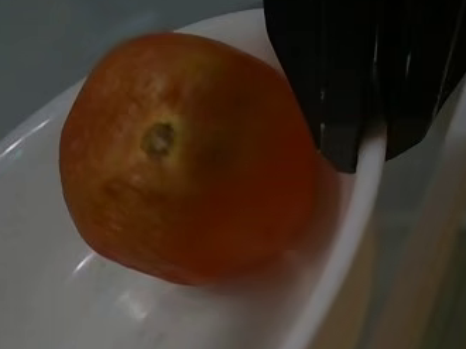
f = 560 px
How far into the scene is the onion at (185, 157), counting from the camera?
~11.8 cm.
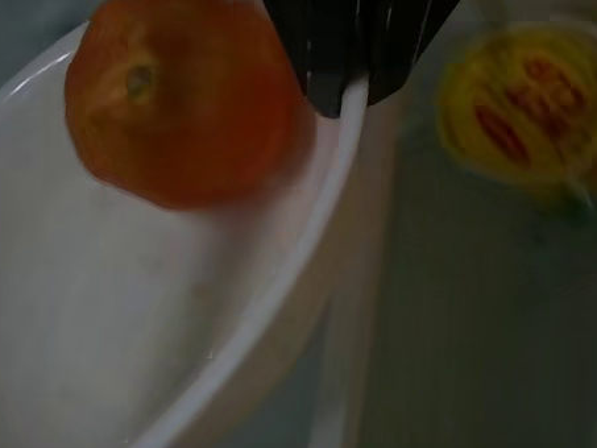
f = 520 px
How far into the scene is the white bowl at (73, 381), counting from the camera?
~15.1 cm.
